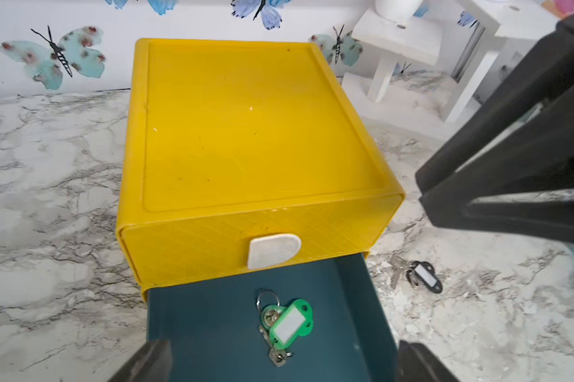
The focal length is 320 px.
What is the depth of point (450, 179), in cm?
12.1
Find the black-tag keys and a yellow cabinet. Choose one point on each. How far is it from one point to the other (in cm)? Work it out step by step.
Black-tag keys: pixel (420, 275), depth ≈ 43.6 cm
Yellow cabinet: pixel (245, 121), depth ≈ 24.6 cm
Difference in the image plane ≈ 27.6 cm
Depth difference = 43.6 − 24.6 = 19.0 cm
Distance = √(difference in the image plane² + depth difference²) = √(27.6² + 19.0²) = 33.5 cm
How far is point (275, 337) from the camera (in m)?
0.279
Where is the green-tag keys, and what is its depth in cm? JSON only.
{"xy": [285, 323], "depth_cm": 28.6}
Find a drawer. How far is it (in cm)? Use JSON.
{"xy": [216, 356], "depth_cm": 26.8}
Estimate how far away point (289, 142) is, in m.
0.238
